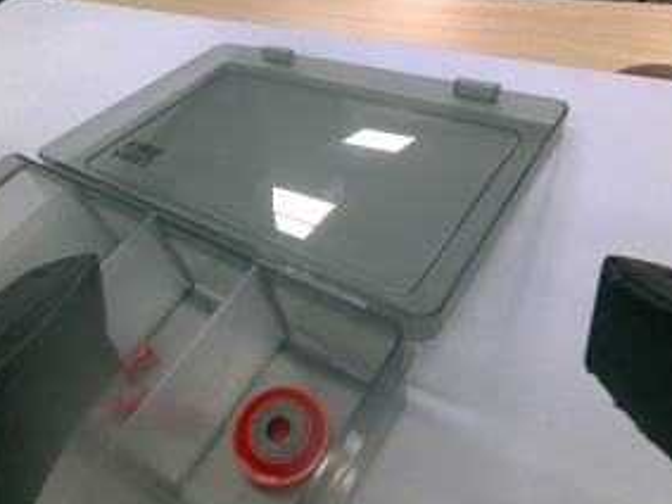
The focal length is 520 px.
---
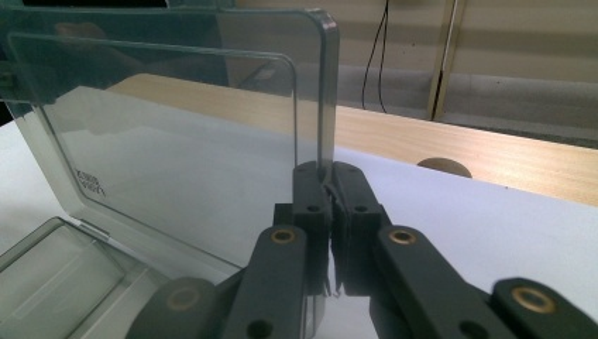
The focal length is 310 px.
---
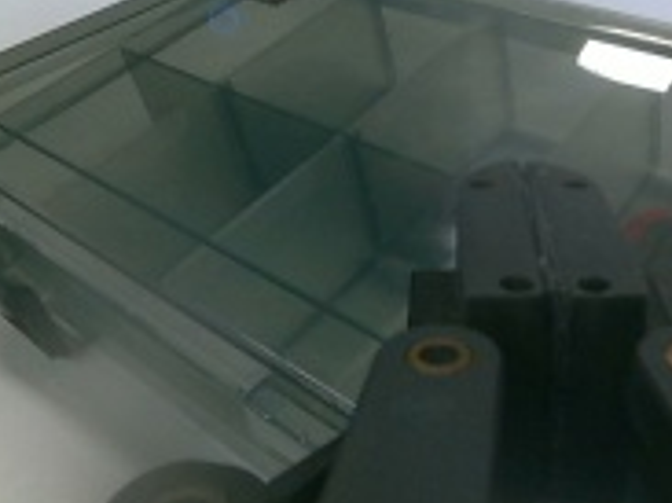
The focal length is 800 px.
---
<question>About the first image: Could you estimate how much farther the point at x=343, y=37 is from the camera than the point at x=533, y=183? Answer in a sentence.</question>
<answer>The point at x=343, y=37 sits 9.6cm further back.</answer>
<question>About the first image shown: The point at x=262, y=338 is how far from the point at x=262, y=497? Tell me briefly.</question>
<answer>Approximately 4.6cm.</answer>
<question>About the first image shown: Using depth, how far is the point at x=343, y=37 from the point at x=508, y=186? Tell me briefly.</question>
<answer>Estimated: 15.6cm.</answer>
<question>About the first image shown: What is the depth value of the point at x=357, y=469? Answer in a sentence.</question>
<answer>Its depth is about 15.0cm.</answer>
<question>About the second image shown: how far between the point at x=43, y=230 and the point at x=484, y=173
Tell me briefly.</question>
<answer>Roughly 34.7cm in a straight line.</answer>
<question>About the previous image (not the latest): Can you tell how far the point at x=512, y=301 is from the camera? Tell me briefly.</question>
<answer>About 5.2cm.</answer>
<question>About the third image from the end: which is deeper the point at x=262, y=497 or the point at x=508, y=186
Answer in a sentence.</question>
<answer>The point at x=508, y=186, it's more distant.</answer>
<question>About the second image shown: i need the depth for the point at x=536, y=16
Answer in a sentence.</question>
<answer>It's 103.0cm away.</answer>
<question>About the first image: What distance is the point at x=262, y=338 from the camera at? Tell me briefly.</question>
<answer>16.7cm from the camera.</answer>
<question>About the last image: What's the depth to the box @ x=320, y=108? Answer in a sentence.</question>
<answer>That's 19.7cm.</answer>
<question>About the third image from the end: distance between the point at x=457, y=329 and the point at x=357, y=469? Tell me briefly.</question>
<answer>~5.6cm</answer>
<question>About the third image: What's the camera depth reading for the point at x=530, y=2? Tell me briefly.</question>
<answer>Somewhere near 20.5cm.</answer>
